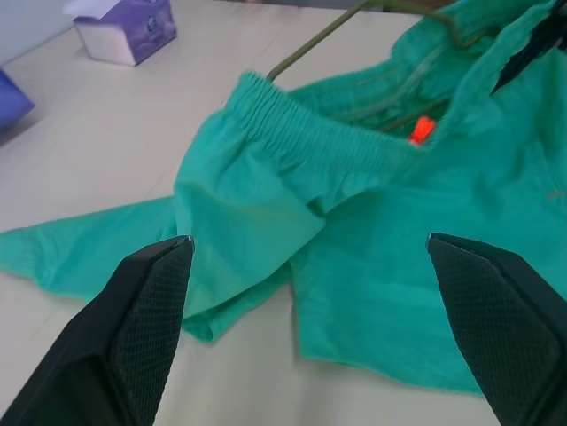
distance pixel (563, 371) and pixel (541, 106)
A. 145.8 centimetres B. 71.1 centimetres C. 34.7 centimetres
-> C
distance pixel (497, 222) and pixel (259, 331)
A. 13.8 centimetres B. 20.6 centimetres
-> B
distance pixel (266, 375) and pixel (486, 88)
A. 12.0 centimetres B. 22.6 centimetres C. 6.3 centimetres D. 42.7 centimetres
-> B
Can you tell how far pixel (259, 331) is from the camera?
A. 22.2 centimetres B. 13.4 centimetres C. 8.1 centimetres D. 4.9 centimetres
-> A
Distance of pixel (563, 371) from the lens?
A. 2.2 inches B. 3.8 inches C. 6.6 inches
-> A
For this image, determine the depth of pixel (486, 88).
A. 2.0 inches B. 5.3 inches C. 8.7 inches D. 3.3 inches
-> C
